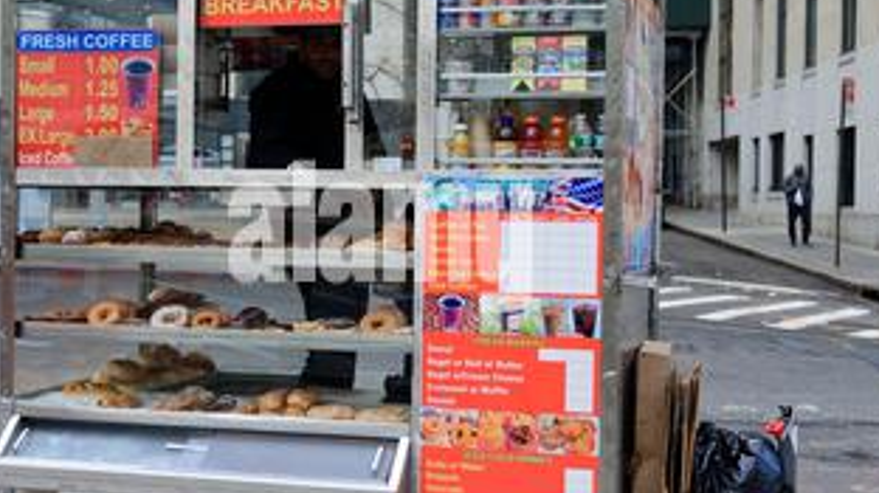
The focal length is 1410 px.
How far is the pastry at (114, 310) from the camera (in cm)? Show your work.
Endpoints: (85, 315), (136, 308)
True span ~ 20.0 cm
Apparent span = sqrt((136 - 85)**2 + (315 - 308)**2) = 51 px
Distance = focal length * true span / apparent span = 1410 * 20.0 / 51 = 552.9 cm
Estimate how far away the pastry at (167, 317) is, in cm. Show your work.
Endpoints: (150, 316), (190, 316)
True span ~ 15.4 cm
Apparent span = 190 - 150 = 40 px
Distance = focal length * true span / apparent span = 1410 * 15.4 / 40 = 542.9 cm
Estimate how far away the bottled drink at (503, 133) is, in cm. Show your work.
Endpoints: (504, 109), (505, 157)
True span ~ 16.8 cm
Apparent span = sqrt((505 - 504)**2 + (157 - 109)**2) = 48 px
Distance = focal length * true span / apparent span = 1410 * 16.8 / 48 = 493.5 cm
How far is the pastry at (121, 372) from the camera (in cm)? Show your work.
Endpoints: (90, 377), (145, 380)
True span ~ 22.6 cm
Apparent span = sqrt((145 - 90)**2 + (380 - 377)**2) = 55 px
Distance = focal length * true span / apparent span = 1410 * 22.6 / 55 = 579.4 cm
